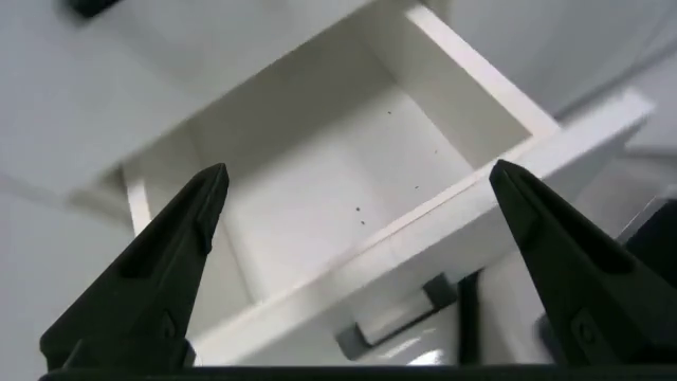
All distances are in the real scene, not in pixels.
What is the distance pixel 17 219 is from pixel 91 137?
0.293ft

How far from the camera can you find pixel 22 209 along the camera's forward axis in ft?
0.803

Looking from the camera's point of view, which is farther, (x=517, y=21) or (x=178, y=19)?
(x=517, y=21)

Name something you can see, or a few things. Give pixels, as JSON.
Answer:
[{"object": "drawer", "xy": [477, 73]}]

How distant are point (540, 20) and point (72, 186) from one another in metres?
0.470

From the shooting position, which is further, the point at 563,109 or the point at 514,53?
the point at 563,109

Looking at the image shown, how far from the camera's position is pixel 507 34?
0.362 m

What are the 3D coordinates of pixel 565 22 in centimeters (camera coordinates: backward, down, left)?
(-40.2, -20.6, -26.6)

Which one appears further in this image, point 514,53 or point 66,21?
point 514,53

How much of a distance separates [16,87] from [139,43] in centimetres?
6.8

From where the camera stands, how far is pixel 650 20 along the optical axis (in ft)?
1.678

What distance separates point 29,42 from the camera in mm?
179

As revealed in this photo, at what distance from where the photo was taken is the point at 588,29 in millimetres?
440

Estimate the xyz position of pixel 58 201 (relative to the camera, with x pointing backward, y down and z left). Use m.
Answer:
(-0.254, 0.002, 0.206)

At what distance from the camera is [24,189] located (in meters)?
0.235

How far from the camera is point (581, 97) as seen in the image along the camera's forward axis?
1.957ft

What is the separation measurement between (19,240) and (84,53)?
0.546 ft

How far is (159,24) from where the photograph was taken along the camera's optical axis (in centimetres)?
20.0
